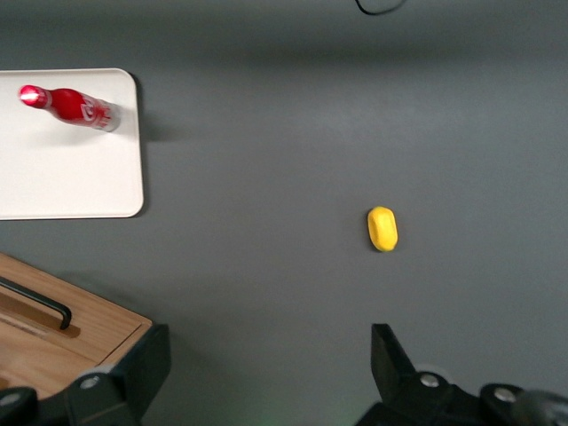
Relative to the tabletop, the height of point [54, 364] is 19.2 cm.
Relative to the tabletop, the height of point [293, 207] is 0.0 cm.
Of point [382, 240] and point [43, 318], point [43, 318] is higher.
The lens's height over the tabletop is 63.1 cm.
